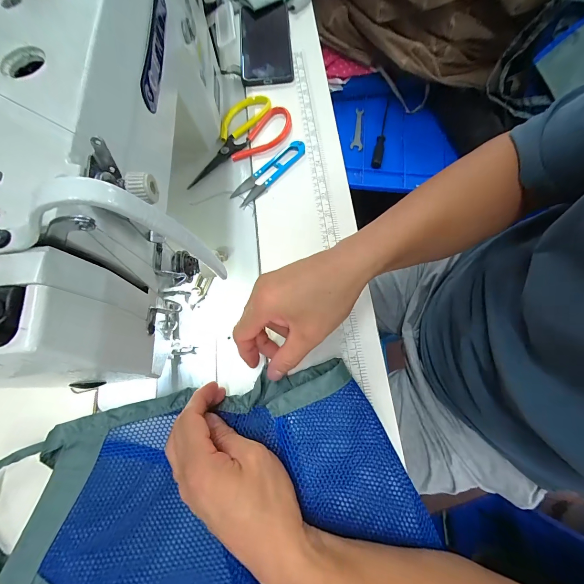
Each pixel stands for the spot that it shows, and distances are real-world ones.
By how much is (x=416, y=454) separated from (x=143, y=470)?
1.154 feet

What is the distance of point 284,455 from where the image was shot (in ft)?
0.819

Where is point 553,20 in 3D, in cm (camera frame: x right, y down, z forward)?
(53.6, -55.7, 60.2)

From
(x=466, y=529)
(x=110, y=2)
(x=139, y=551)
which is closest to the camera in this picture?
(x=110, y=2)

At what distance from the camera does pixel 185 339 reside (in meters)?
0.318

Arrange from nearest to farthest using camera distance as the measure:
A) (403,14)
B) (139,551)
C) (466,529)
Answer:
(139,551) → (403,14) → (466,529)

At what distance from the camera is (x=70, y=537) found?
0.828 ft

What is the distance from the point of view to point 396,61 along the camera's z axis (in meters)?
0.614

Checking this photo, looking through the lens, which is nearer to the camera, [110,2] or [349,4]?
[110,2]

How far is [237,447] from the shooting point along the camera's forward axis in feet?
0.757

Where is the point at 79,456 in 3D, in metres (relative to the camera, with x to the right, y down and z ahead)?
(-0.198, 0.153, 0.274)

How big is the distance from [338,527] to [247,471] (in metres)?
0.098

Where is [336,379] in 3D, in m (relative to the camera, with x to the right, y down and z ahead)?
(0.039, 0.076, 0.256)

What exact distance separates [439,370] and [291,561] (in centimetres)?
31.3

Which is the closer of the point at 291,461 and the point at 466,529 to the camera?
the point at 291,461

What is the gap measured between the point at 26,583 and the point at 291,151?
0.508 metres

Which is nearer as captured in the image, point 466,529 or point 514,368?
point 514,368

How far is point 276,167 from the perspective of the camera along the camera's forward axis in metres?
0.387

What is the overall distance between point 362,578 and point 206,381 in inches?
7.93

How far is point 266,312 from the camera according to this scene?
247 mm

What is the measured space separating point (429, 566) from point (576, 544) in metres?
0.794

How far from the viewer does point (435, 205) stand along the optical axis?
28.4 cm

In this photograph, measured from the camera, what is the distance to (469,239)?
0.992 feet
